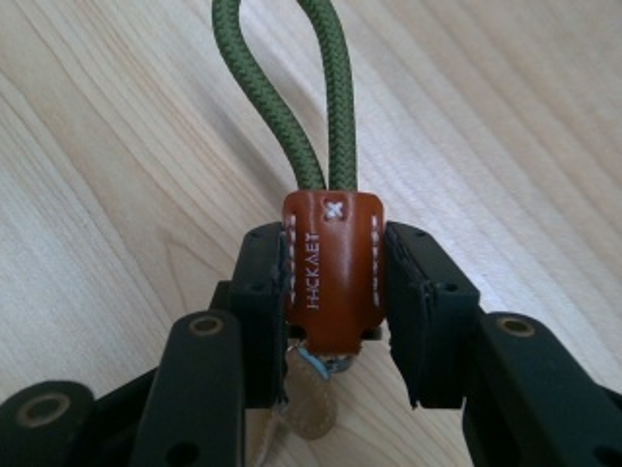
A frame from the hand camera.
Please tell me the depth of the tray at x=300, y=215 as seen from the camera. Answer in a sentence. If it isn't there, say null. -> null
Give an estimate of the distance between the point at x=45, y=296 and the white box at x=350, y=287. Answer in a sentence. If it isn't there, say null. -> null
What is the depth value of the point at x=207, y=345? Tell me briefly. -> About 6.6 cm.
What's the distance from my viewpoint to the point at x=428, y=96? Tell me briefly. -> Estimated at 14.8 cm.
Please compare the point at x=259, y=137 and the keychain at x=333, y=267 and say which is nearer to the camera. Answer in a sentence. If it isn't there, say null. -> The keychain at x=333, y=267 is closer to the camera.
